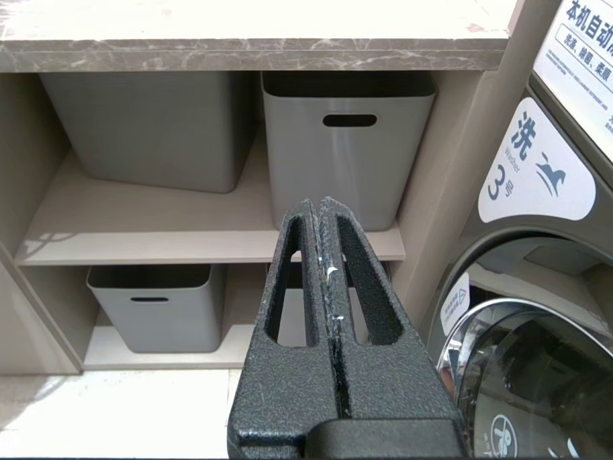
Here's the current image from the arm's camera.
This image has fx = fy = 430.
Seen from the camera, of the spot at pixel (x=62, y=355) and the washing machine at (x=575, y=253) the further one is the spot at pixel (x=62, y=355).
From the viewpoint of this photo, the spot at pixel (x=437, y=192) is 66.3 cm away.
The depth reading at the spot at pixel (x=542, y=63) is 40.1 cm.
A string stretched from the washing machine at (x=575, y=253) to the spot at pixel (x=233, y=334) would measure 91.3 cm.
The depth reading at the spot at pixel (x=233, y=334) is 114.7 cm.
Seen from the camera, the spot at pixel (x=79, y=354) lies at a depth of 103.0 cm.
